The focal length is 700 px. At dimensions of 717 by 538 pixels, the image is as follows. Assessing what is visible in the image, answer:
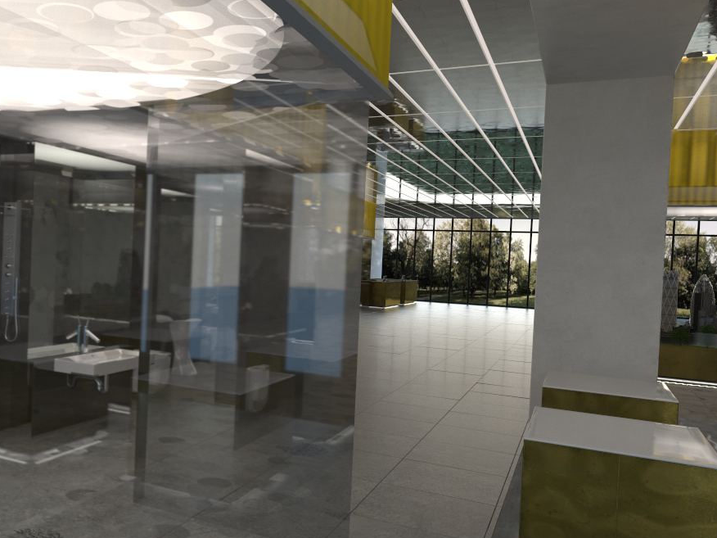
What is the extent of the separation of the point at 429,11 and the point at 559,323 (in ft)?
16.9

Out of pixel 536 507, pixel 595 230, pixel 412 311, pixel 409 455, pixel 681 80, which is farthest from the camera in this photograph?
pixel 412 311

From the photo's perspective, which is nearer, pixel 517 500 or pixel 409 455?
pixel 517 500

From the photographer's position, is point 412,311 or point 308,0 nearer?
point 308,0

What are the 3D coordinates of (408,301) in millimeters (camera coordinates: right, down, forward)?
(3016, 2123, 47796)

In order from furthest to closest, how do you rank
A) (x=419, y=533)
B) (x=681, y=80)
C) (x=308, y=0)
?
(x=681, y=80)
(x=419, y=533)
(x=308, y=0)

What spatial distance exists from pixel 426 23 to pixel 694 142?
10.7 metres

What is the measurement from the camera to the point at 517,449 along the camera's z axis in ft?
34.7

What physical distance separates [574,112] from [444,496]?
21.5 ft

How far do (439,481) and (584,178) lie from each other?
553 centimetres

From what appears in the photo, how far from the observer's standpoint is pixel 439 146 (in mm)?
21326

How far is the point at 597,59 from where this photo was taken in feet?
34.9

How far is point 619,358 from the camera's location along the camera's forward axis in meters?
11.7

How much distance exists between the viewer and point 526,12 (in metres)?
10.2

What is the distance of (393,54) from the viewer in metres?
12.0

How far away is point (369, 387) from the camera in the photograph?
1456 centimetres

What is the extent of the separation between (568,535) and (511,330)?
84.8 feet

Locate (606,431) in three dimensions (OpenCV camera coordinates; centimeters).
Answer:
(198, 137, 665)

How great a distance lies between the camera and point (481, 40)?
37.9ft

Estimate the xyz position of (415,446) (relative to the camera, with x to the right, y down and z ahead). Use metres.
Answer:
(0.72, 2.44, 10.14)

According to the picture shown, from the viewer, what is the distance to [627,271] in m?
11.7

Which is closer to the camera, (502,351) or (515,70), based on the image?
(515,70)

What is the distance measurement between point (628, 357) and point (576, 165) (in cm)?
295
